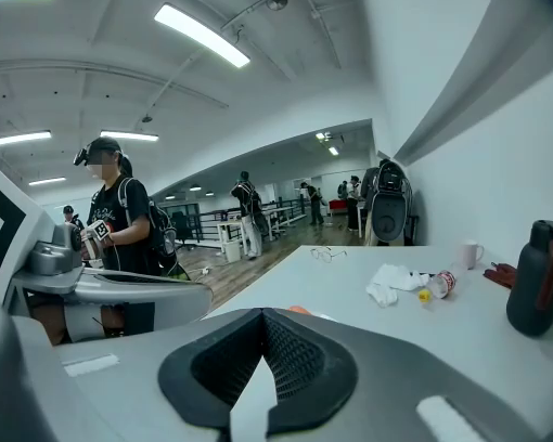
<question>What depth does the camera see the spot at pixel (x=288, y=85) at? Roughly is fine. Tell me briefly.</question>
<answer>It's about 2.4 meters away.</answer>
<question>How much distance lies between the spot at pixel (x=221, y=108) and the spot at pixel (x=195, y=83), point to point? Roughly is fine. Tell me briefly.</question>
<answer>Around 1.0 meters.</answer>
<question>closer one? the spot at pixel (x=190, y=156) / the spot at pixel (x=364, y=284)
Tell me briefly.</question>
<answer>The spot at pixel (x=364, y=284) sits closer.</answer>
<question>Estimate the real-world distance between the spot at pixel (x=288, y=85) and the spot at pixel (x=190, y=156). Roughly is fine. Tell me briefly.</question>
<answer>About 2.9 meters.</answer>
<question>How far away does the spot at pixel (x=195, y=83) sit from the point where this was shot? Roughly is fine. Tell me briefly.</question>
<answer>2.1 meters, roughly.</answer>
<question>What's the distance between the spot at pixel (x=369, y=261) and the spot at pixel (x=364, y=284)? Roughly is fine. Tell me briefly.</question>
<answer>Best guess: 0.2 meters.</answer>
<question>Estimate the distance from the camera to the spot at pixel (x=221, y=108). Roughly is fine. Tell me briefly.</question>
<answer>Approximately 3.0 meters.</answer>
